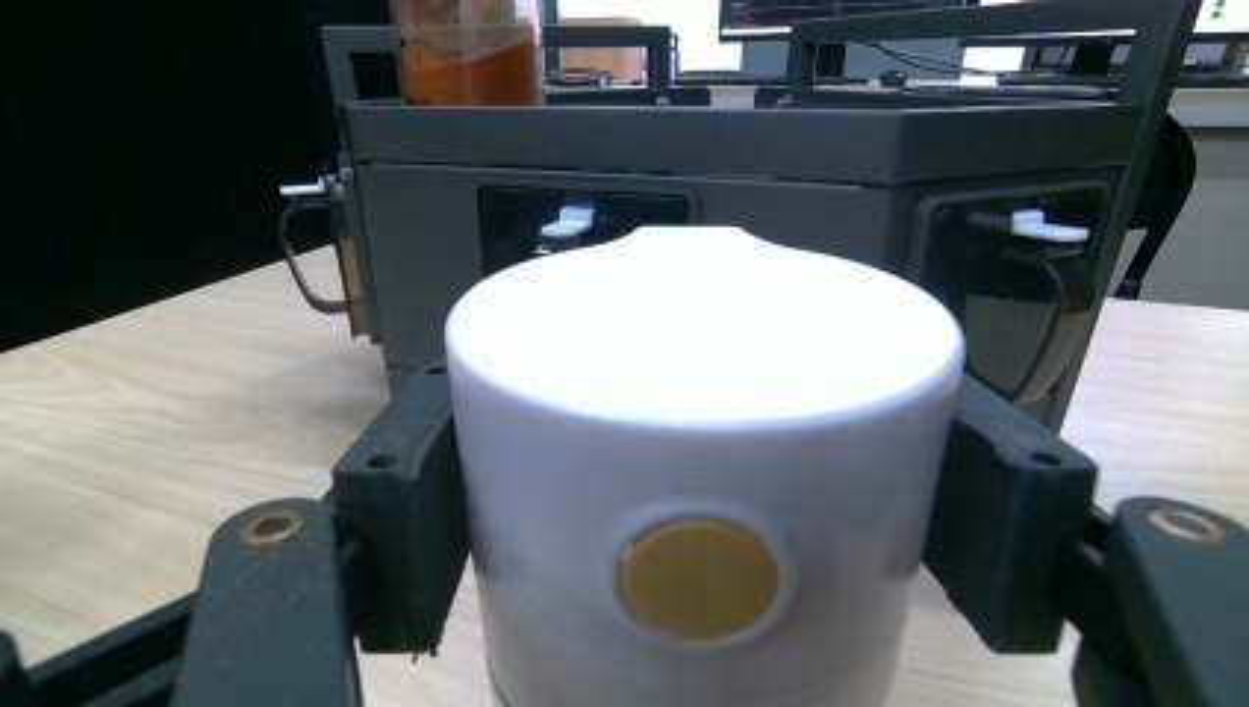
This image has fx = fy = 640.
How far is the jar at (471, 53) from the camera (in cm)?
28.0
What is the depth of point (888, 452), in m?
0.064
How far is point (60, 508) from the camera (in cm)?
26.1
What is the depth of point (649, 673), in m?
0.069
